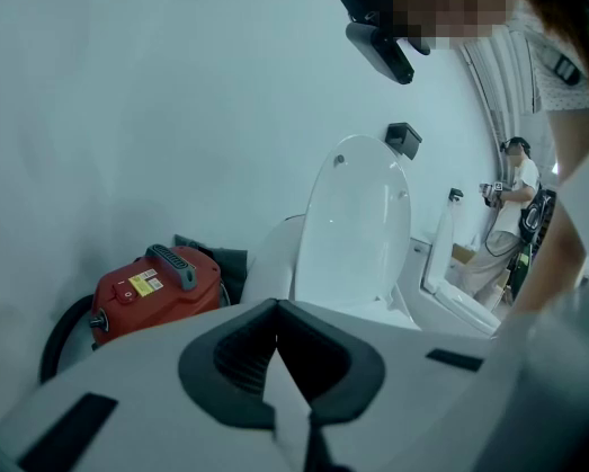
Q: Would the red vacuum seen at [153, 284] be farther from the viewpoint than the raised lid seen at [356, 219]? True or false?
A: false
